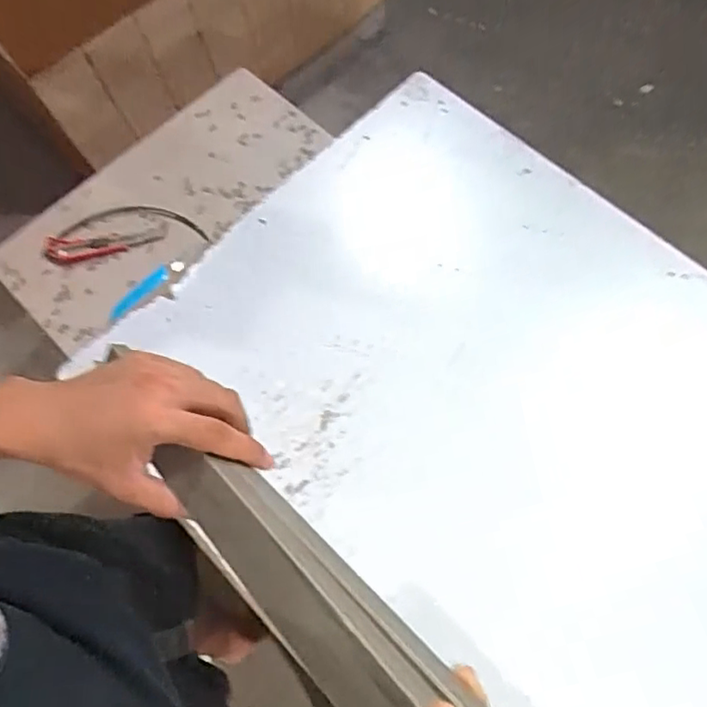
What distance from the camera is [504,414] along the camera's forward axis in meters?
0.727

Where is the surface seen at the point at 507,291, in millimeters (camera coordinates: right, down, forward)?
(214, -87, 799)

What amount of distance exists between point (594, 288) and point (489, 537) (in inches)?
14.25

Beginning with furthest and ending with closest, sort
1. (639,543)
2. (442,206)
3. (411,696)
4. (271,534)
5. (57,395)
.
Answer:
(442,206) → (639,543) → (57,395) → (271,534) → (411,696)

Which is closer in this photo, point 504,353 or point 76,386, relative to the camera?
point 76,386

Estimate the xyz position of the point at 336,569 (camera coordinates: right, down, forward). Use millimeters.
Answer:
(-10, 128, 340)

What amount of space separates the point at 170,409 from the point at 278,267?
44.0 centimetres

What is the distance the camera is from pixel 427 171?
83.3 cm

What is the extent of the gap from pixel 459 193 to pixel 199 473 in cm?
60.2

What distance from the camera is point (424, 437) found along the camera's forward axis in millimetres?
704

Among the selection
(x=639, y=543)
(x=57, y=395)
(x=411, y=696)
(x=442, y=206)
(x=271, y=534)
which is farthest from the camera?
(x=442, y=206)

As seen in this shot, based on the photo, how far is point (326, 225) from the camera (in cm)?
80.5

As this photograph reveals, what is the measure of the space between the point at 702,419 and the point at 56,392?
735 millimetres

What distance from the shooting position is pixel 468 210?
0.824 metres

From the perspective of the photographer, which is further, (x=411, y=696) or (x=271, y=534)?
(x=271, y=534)

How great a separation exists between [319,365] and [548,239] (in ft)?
1.211

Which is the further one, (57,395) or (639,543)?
(639,543)

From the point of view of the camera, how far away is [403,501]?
688 millimetres

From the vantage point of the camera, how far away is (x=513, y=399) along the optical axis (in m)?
0.732

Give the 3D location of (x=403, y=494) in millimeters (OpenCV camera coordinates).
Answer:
(61, 170, 689)

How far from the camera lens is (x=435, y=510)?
69.0 cm

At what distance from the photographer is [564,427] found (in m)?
0.736

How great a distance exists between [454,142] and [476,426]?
430 millimetres
